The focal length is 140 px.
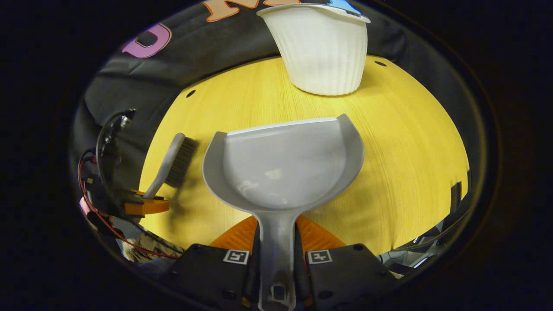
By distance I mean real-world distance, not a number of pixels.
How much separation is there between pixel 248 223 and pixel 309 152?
0.401ft

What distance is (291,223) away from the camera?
10.4 centimetres

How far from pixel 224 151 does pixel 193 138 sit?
18.4 centimetres

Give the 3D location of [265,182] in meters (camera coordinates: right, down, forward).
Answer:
(-0.015, 0.034, 0.172)

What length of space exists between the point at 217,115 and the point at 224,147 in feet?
0.588

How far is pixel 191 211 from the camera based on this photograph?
0.216 m

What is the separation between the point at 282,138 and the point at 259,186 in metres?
0.080

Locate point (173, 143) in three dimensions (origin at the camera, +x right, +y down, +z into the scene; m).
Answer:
(-0.237, -0.041, 0.249)

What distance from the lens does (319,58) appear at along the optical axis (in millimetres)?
161

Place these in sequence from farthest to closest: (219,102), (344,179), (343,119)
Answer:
1. (219,102)
2. (343,119)
3. (344,179)

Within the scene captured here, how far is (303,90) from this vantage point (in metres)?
0.287

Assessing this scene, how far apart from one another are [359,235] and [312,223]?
0.332ft

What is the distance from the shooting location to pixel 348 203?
6.58 inches

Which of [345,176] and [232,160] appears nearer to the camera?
[345,176]

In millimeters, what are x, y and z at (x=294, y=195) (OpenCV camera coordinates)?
(21, 49, 160)

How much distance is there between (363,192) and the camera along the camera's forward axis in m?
0.167

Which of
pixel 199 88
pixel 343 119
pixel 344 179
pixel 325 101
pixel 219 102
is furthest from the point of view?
pixel 199 88

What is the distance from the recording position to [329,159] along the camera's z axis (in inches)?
6.61

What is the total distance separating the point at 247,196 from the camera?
16.5 centimetres

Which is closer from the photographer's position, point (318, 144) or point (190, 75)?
point (318, 144)

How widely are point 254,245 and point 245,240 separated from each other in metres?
0.011

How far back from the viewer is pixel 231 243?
8.2 cm
